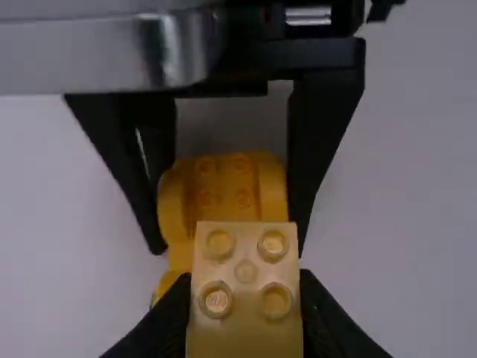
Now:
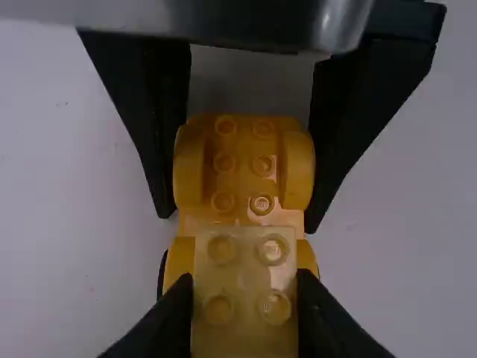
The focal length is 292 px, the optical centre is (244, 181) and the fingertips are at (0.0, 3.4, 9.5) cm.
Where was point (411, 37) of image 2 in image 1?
[338, 65]
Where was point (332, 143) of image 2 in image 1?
[294, 167]
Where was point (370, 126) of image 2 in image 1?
[325, 147]
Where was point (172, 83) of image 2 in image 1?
[158, 134]
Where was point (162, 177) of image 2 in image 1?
[150, 219]
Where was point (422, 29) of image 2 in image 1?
[347, 56]
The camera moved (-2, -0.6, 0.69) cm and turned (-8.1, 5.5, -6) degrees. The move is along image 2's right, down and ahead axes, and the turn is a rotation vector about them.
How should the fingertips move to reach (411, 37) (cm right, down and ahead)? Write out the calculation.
In image 1: (338, 65)
Lens distortion: small
With the camera's turn undone = (338, 65) rotated by (8.1, -5.5, 6) degrees = (327, 28)
Disparity in x = 327 - 411 = -84 px
Pixels from centre = 327 - 244 = 83 px
Depth = (focal length * move right - pixels from centre * move ahead) / disparity = (292 * (-2) - 83 * 0.69) / (-84) = (-584 - 57.27) / (-84) = -641.27 / (-84) = 7.6 cm
Right of the camera = (x - centre x) * depth / focal length = (411 - 244) * 7.6 / 292 = 4.3 cm
Down from the camera = (y - centre y) * depth / focal length = (37 - 181) * 7.6 / 292 = -3.7 cm
Offset = (right, down, depth) - fingertips = (4.3, -3.7, 7.6) - (0.0, 3.4, 9.5) = (4.3, -7.1, -1.9) cm
Between the fingers? no
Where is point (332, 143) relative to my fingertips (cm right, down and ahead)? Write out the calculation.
In image 1: (294, 167)
Lens distortion: small
With the camera's turn undone = (294, 167) rotated by (8.1, -5.5, 6) degrees = (269, 129)
Disparity in x = 269 - 332 = -63 px
Pixels from centre = 269 - 244 = 25 px
Depth = (focal length * move right - pixels from centre * move ahead) / disparity = (292 * (-2) - 25 * 0.69) / (-63) = (-584 - 17.25) / (-63) = -601.25 / (-63) = 9.5 cm
Right of the camera = (x - centre x) * depth / focal length = (332 - 244) * 9.5 / 292 = 2.9 cm
Down from the camera = (y - centre y) * depth / focal length = (143 - 181) * 9.5 / 292 = -1.2 cm
Offset = (right, down, depth) - fingertips = (2.9, -1.2, 9.5) - (0.0, 3.4, 9.5) = (2.9, -4.6, 0.0) cm
Between the fingers? no
